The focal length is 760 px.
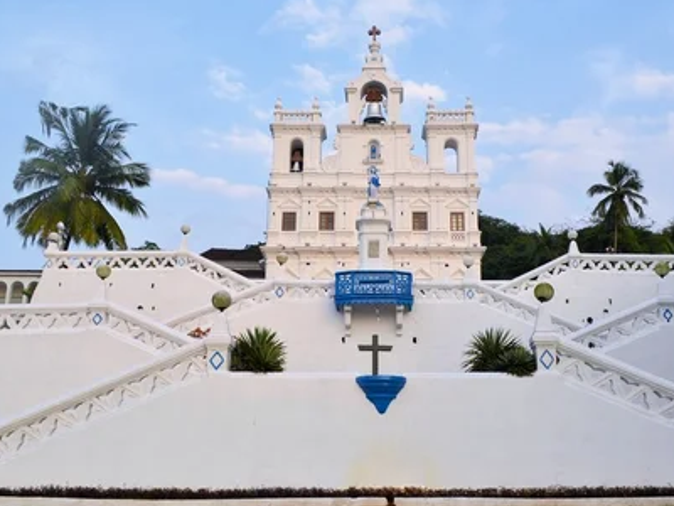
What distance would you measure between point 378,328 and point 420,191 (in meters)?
25.3

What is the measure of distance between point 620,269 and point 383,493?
1584 centimetres

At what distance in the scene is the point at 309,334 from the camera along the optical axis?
21945mm

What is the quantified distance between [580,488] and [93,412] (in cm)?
845

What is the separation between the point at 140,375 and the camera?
1388 centimetres

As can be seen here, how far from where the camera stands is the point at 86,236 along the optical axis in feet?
106

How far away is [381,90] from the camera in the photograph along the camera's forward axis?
4910 cm

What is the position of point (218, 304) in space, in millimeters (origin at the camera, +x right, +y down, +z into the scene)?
(-2141, 926, 13898)

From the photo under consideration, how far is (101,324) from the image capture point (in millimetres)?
18702

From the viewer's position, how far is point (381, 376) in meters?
13.3

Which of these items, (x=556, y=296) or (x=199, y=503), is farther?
(x=556, y=296)

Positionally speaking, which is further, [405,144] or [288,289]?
[405,144]

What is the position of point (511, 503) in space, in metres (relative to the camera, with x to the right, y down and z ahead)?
(2.83, 4.05, 12.30)

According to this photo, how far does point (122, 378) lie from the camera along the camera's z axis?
13.8 m

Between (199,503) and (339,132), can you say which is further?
(339,132)

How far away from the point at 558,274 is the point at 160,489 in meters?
16.7

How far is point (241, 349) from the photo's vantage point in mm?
15568

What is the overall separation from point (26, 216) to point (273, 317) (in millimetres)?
15697

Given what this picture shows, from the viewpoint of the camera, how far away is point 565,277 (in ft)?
83.1

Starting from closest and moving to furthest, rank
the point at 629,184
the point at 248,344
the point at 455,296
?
the point at 248,344, the point at 455,296, the point at 629,184

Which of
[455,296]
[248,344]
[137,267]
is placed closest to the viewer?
[248,344]

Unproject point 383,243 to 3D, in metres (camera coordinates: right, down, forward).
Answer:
(1.47, -0.30, 24.11)

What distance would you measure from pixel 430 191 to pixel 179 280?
2313 cm
